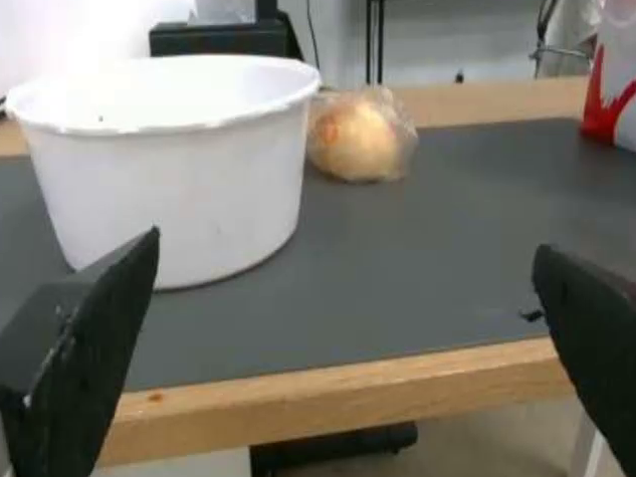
(1) Does the spot at (454, 366) fall at a range of less than 20 centimetres from the camera?
Solution: no
(2) camera to the spot at (490, 259) distance pls
Solution: ~36.6 centimetres
(3) Check whether the distance from the camera to the spot at (171, 110) exceeds 100 centimetres.
Solution: no
(4) Is the spot at (218, 308) at less than 23 centimetres from the camera?
Solution: no
